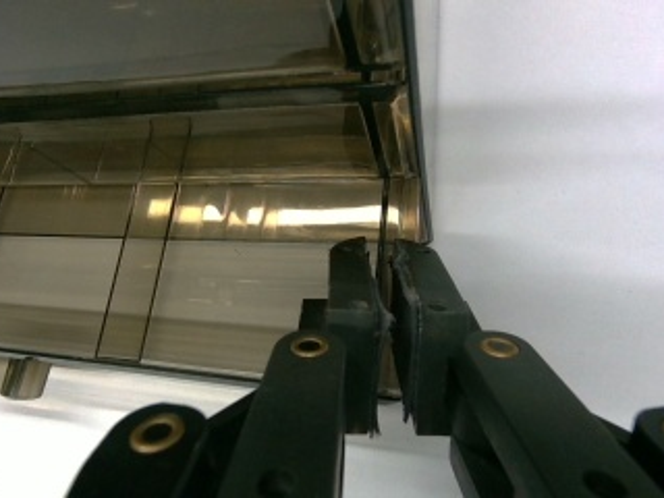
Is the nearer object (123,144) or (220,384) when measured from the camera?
(220,384)

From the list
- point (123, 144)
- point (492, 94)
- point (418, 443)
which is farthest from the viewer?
point (123, 144)

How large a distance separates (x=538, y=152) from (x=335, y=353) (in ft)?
0.30

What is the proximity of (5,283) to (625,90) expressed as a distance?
8.01 inches

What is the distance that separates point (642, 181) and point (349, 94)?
97 millimetres

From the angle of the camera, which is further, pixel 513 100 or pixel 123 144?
pixel 123 144

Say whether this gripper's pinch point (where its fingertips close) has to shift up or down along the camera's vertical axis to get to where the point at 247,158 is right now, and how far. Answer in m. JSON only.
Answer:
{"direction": "up", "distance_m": 0.036}

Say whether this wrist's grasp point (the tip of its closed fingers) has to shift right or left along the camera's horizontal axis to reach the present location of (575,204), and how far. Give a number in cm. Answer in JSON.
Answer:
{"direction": "right", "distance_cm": 5.4}

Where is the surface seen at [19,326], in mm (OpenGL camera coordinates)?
(-100, -25, -145)

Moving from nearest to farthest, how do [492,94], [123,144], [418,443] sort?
[418,443] < [492,94] < [123,144]

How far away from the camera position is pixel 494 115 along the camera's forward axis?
0.13m

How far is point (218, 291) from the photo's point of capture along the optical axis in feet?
0.42

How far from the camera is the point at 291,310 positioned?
0.12 metres

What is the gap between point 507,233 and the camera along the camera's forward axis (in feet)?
0.40

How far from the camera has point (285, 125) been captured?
0.14 metres

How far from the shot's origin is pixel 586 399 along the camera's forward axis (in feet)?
0.34

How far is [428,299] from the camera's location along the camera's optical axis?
0.246 ft

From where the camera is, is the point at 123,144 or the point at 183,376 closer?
the point at 183,376

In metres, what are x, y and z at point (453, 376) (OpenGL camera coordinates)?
(0.019, -0.020, -0.071)

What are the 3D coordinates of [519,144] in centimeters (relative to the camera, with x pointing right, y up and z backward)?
(5.3, 3.0, -12.7)

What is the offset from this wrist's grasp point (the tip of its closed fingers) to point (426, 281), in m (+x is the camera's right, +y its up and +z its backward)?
(0.006, 0.003, 0.030)

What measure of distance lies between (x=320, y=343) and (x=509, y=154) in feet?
0.29

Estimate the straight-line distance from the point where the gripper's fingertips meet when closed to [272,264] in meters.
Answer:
0.03

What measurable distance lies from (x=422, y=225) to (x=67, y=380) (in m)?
0.12

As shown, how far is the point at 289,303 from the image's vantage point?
4.65 inches

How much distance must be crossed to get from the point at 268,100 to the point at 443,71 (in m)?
0.10

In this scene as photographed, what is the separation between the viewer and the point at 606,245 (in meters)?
0.11
